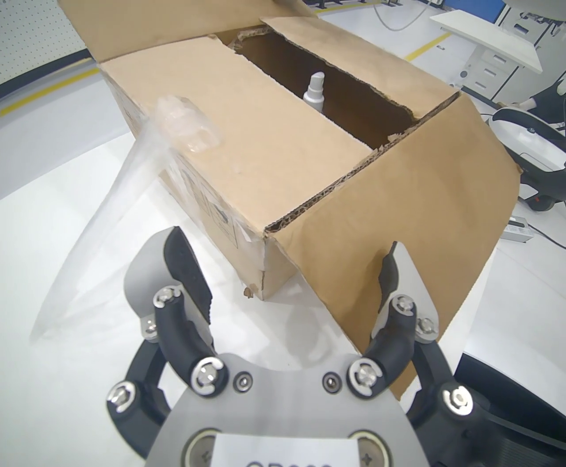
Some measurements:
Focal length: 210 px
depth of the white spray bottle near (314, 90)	0.244 m
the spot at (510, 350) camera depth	0.857 m
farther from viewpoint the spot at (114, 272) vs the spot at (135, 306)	The spot at (114, 272)
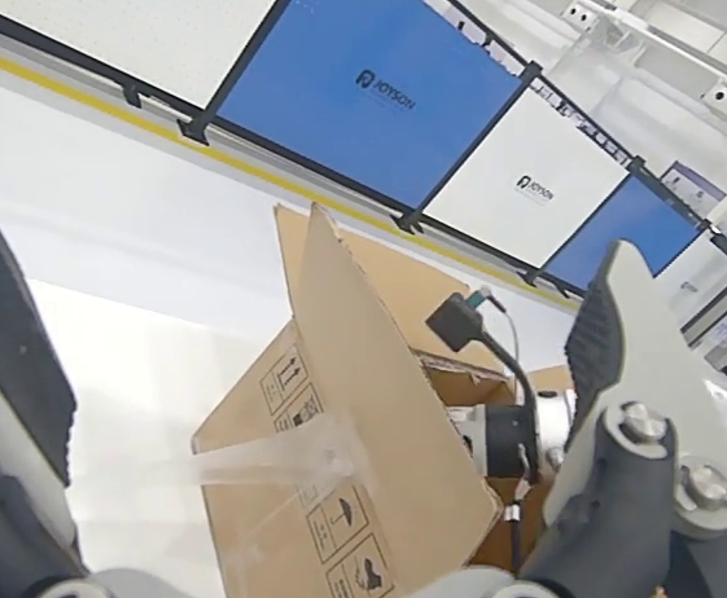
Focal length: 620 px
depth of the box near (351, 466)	0.374 m
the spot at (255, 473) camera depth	0.445 m
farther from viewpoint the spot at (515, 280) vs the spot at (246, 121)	The spot at (515, 280)
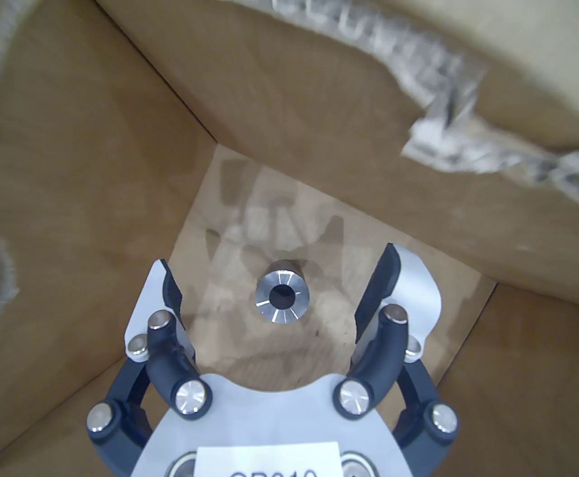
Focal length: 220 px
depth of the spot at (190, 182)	0.187 m
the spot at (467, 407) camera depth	0.175 m
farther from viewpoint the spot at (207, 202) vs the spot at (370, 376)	The spot at (207, 202)
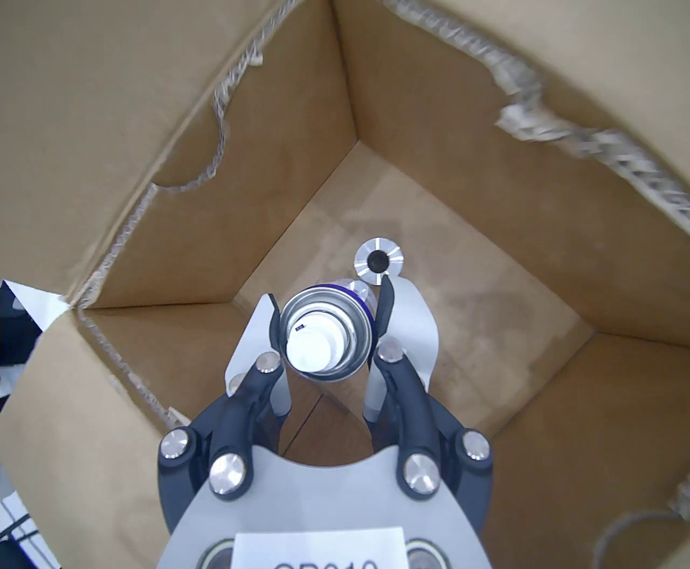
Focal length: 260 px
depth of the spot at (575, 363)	0.218 m
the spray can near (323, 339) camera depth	0.095 m
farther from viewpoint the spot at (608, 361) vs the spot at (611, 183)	The spot at (608, 361)
